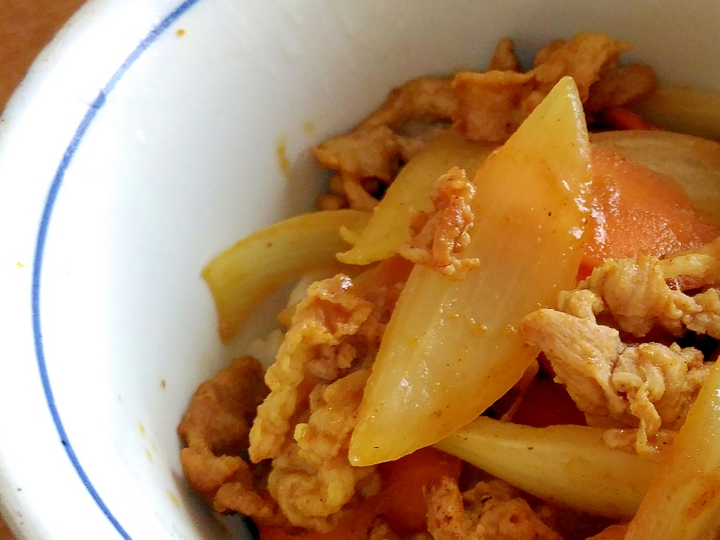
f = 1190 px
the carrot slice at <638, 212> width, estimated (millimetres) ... 18
